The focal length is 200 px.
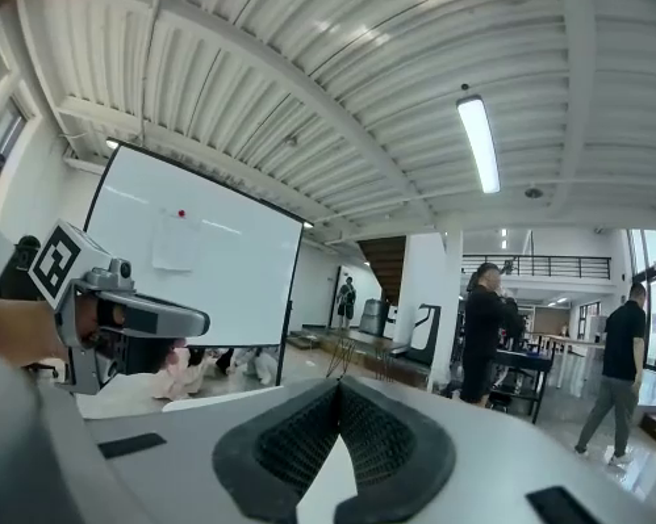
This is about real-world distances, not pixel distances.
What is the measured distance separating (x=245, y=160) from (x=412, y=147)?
2271 millimetres

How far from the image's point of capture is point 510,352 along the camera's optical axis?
1.696 meters

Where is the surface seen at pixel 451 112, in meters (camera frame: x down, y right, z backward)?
(-1.352, 1.057, -1.358)

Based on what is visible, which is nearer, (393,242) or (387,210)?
(387,210)

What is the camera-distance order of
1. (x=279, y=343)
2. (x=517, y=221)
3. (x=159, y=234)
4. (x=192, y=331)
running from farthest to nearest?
1. (x=517, y=221)
2. (x=279, y=343)
3. (x=159, y=234)
4. (x=192, y=331)

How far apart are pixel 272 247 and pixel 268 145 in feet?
5.840

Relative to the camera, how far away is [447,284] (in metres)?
2.819

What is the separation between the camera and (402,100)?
1.414m

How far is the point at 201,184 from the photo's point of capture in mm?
952

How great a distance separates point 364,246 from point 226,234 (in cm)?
410.2

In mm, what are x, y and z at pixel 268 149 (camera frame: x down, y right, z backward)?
(-1478, -778, -2405)

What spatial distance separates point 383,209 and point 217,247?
307.4 centimetres

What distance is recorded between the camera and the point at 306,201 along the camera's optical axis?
11.709 ft

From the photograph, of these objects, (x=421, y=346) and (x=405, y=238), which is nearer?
(x=421, y=346)

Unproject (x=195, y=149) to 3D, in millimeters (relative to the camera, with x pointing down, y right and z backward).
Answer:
(-1558, -1814, -2292)

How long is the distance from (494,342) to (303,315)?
448.7 centimetres

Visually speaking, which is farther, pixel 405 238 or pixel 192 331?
pixel 405 238

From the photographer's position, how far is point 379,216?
3.817 metres

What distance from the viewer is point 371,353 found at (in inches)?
135.44

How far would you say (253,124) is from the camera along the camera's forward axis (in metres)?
1.983

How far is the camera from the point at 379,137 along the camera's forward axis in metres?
1.926

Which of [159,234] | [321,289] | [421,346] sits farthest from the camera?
[321,289]

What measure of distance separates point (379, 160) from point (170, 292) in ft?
7.140
